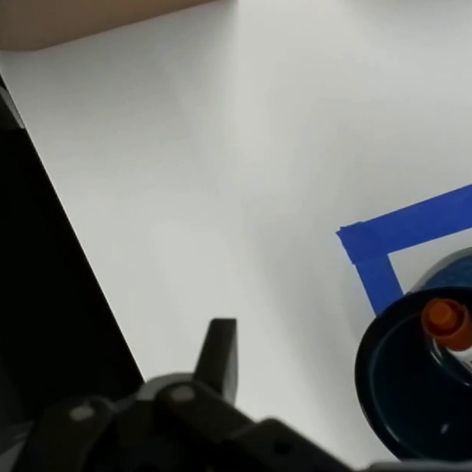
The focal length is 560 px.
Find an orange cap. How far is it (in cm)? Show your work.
Location: (447, 323)
Edge pixels: (436, 340), (464, 306)
Size in the image = √((464 − 436)² + (340 − 306)²) = 44 px
Physical size ≈ 1.8 cm
Depth = focal length × physical size / size in the image = 560 × 1.8 / 44 = 22.9 cm
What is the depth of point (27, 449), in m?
0.098
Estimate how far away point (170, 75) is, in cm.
38.4
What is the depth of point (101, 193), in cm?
45.1
